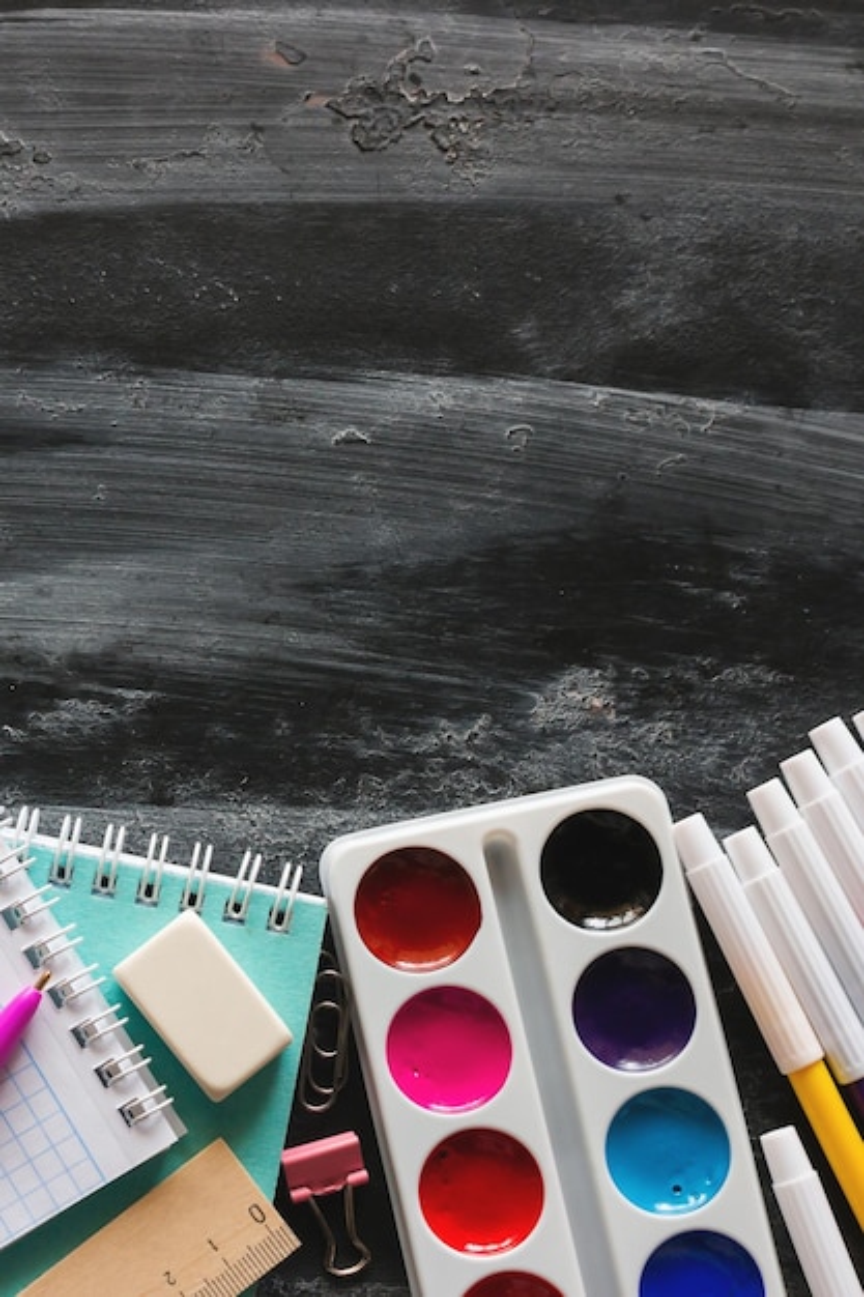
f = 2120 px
how far is the white eraser near (204, 1005) from the pink binder clip near (326, 1179) in real life
Give it in mm. A rough figure will do. Leave out the unit. Answer: 40
What's the range from the camera to the metal paper clip near (326, 1041) (mm)? A rough figure will do. Leave out the unit. Answer: 404
what depth is the pink binder clip near (326, 1179) at
Give it in mm. A rough figure will do. Leave out the unit. Answer: 393
